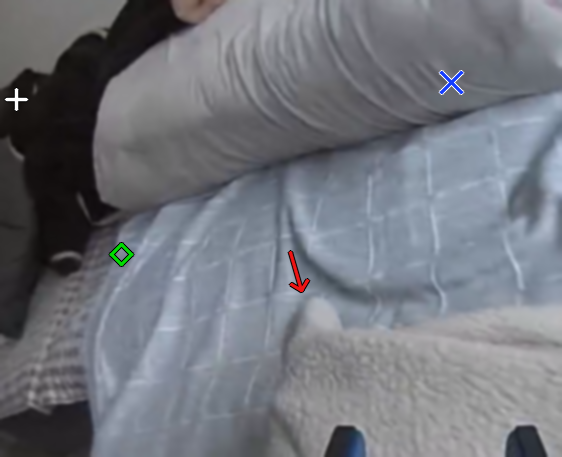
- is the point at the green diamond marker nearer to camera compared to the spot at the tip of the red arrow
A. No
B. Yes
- A. No
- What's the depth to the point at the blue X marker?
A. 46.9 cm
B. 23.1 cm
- A. 46.9 cm
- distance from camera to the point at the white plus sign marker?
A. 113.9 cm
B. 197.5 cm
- A. 113.9 cm
